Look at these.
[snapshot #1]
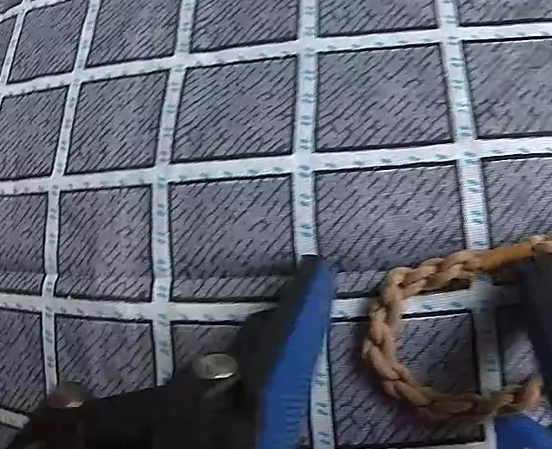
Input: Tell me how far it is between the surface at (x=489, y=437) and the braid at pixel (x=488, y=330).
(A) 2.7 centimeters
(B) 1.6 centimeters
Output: (A)
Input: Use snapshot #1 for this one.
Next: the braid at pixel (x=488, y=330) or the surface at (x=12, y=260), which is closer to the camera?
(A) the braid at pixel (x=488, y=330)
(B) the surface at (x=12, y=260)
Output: (A)
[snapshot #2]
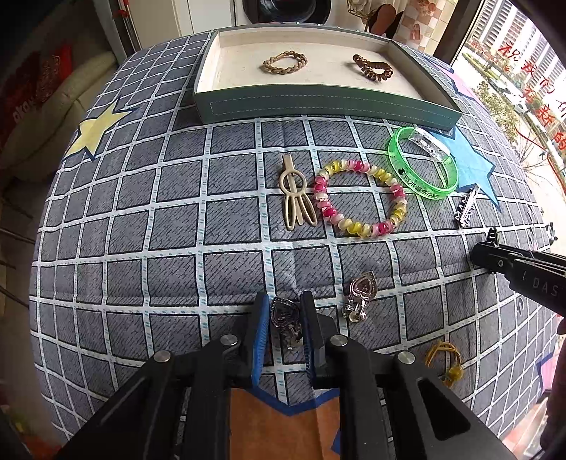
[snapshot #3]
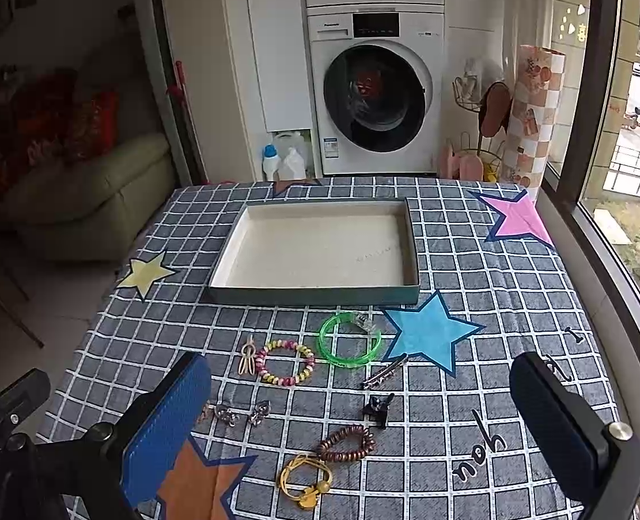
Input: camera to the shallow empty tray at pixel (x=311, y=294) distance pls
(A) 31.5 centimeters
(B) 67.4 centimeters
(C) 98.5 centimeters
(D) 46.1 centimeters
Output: (D)
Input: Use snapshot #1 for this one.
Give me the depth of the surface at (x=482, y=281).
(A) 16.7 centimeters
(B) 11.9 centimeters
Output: (B)
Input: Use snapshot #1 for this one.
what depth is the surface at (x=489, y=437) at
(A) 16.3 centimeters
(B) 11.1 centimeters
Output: (B)
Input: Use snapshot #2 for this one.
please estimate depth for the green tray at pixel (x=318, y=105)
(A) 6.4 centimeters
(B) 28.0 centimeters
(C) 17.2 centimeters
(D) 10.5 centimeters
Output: (C)
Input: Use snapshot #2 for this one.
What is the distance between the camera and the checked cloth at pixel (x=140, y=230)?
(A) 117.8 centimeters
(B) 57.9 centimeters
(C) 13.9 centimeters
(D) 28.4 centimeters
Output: (C)
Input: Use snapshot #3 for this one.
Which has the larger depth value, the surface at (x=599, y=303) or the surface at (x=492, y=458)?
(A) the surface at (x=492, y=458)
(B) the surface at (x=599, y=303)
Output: (B)
